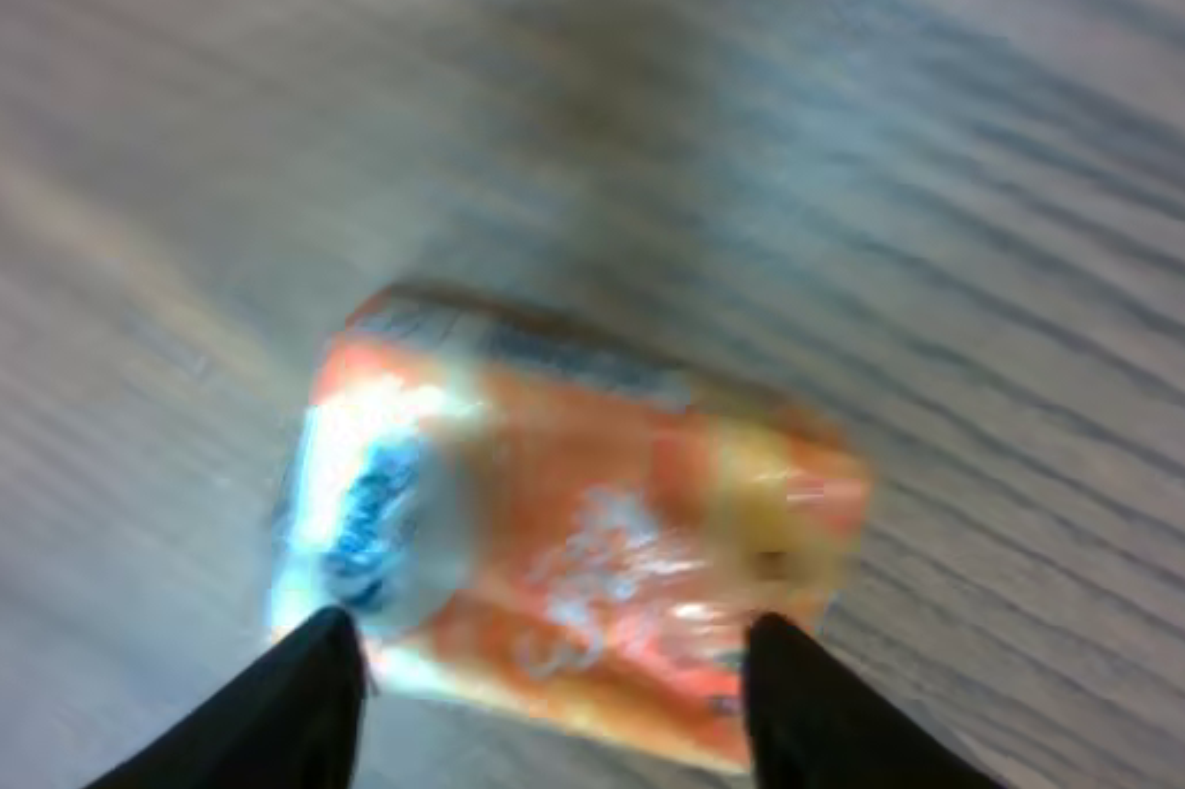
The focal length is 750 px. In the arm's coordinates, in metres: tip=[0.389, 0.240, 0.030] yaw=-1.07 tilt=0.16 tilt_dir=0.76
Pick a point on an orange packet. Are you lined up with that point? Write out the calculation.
Orange packet: at (567, 550)
Spot straight below the gripper: (560, 613)
Gap right in the picture ≈ 0.000 m
Gap up in the picture ≈ 0.009 m
Picture right, in the arm's axes = (cos(yaw), sin(yaw)) = (cos(-1.07), sin(-1.07)) = (0.480, -0.877)
Picture up, in the arm's axes = (-sin(yaw), cos(yaw)) = (0.877, 0.480)
Move = gap right * picture right + gap up * picture up = 0.000 * (0.480, -0.877) + 0.009 * (0.877, 0.480) = (0.008, 0.004) m
New position = tip + move = (0.389, 0.240) + (0.008, 0.004) = (0.397, 0.244) m
Distance to move = sqrt(0.008^2 + 0.004^2) = 0.009 m
Lined up (within 0.02 m)? 0.009 < 0.02, so yes
